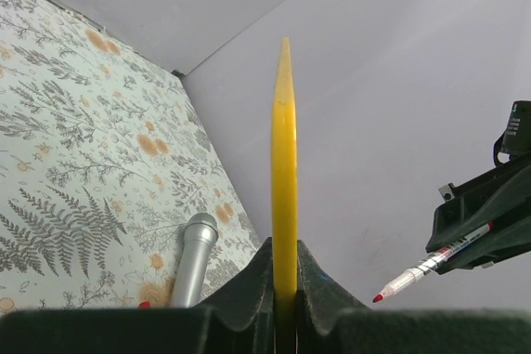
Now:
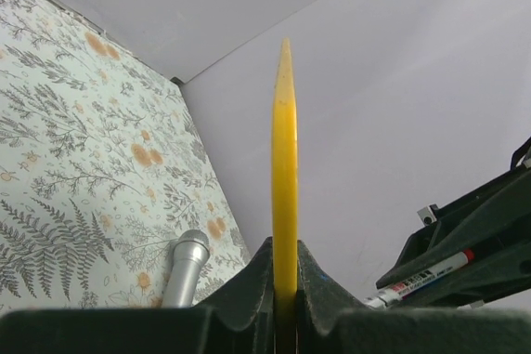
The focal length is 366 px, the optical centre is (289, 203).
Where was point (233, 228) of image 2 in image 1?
[241, 212]
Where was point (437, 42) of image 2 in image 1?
[432, 16]
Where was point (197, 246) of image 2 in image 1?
[205, 228]
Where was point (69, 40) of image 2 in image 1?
[70, 38]
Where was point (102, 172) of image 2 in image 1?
[111, 161]
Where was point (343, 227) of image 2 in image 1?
[348, 206]
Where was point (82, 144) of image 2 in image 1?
[90, 136]
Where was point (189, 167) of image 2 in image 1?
[195, 156]
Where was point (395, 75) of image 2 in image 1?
[392, 52]
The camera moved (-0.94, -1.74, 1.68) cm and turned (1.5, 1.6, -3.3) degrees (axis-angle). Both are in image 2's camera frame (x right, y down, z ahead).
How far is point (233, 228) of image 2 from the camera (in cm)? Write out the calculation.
Same point in image 1: (241, 212)
Lens distortion: small
Corrected for the turn = (241, 212) rotated by (-1.5, -1.6, 3.3) degrees = (230, 219)
Shift in y = 219 - 228 = -9 px, too small to triangulate
Estimated depth ≈ 73.5 cm
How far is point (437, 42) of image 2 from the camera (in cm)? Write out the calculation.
Same point in image 1: (432, 16)
Lens distortion: small
Corrected for the turn = (432, 16) rotated by (-1.5, -1.6, 3.3) degrees = (429, 38)
Shift in x = 429 - 437 = -8 px, too small to triangulate
Estimated depth ≈ 72.2 cm
